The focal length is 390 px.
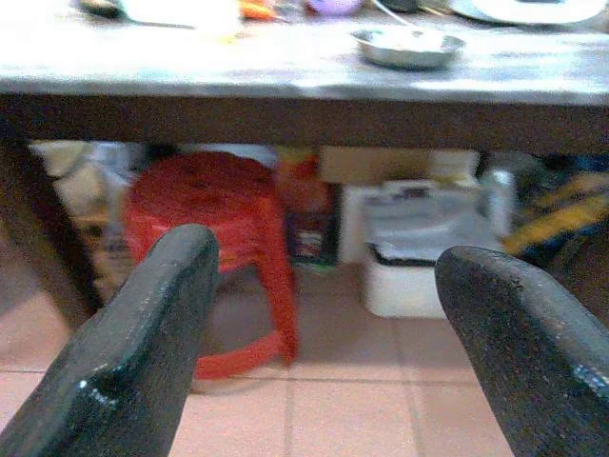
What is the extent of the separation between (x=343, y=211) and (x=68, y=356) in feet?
3.58

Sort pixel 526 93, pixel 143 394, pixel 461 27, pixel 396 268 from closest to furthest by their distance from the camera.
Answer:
pixel 143 394, pixel 526 93, pixel 461 27, pixel 396 268

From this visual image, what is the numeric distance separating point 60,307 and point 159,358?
93.2 cm

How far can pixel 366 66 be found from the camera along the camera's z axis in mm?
542

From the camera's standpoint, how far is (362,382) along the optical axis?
0.95 meters

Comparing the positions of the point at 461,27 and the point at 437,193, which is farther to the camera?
the point at 437,193

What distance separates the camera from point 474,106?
0.48m

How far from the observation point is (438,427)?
0.86 meters

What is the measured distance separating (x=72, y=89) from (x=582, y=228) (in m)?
1.06

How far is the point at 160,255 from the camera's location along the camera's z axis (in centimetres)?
8.1

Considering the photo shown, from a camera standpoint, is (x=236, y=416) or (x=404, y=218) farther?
(x=404, y=218)

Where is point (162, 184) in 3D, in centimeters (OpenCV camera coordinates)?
(-30.7, -9.0, 80.1)

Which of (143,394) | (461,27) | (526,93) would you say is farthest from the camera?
(461,27)

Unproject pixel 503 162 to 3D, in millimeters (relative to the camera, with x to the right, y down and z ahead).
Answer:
(587, -197, 1160)

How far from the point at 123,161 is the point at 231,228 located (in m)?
0.57

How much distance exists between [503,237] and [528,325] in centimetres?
112.8

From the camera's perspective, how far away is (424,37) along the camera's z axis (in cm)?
58.7

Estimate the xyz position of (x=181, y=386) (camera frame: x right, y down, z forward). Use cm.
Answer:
(-2.5, 3.1, 7.6)

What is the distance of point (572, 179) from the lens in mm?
934

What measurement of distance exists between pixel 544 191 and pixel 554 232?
0.370ft

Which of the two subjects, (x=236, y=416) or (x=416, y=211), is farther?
(x=416, y=211)

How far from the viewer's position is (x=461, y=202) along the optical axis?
3.485 feet

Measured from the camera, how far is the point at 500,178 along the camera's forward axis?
1.13 m
